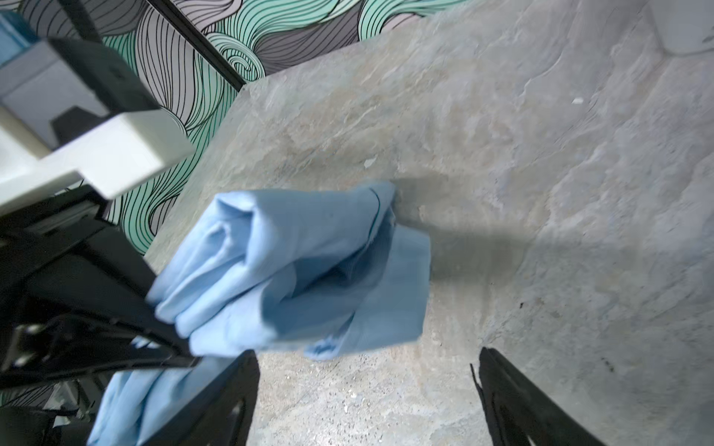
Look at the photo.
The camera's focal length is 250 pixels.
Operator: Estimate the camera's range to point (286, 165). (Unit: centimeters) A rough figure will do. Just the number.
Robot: 47
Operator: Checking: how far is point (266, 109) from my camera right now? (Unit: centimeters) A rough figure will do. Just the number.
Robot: 62
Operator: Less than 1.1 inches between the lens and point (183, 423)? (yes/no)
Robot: No.
